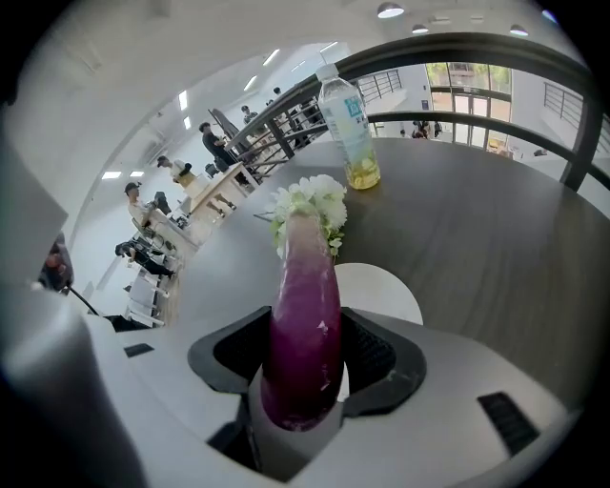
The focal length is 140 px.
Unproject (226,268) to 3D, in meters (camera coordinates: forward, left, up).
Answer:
(0.339, 0.200, -0.073)

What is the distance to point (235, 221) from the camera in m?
0.469

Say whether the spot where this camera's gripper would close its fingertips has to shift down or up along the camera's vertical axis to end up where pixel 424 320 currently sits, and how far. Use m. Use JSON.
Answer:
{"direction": "down", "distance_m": 0.032}

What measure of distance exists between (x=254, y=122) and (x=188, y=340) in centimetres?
125.7

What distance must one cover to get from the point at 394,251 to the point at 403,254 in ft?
0.043

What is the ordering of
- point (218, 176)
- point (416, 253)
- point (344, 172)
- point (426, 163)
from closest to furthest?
1. point (416, 253)
2. point (426, 163)
3. point (344, 172)
4. point (218, 176)

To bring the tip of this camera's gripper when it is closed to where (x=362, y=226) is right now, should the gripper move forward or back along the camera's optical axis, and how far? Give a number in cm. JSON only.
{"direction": "forward", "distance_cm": 11.8}

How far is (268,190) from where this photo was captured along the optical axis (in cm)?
49.2

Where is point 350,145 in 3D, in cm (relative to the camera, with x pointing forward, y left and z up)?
(20.3, -7.4, 15.2)

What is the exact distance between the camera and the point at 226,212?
3213 millimetres

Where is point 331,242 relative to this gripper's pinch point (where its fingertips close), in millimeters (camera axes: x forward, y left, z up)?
(113, -48, 49)

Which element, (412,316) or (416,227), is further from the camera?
(416,227)

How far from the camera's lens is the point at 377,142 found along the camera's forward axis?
13.95 inches

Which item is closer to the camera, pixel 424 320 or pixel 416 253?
pixel 424 320

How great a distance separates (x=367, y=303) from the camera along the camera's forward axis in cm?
15.4

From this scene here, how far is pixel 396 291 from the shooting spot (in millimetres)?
142

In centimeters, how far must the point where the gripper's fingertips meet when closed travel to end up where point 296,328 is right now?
2.6

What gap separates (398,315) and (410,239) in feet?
0.339

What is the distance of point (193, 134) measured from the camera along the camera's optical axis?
161.30 inches

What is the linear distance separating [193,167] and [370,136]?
7.229 metres

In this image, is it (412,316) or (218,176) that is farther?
(218,176)

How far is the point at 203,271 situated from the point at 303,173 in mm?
443

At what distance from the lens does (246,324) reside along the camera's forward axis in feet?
0.239

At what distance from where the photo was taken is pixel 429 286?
0.130 meters

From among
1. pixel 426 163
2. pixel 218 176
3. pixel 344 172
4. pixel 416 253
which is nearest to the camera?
pixel 416 253

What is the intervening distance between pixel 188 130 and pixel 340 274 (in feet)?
24.141

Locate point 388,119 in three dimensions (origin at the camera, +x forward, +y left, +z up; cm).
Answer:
(38.1, -29.8, 42.8)
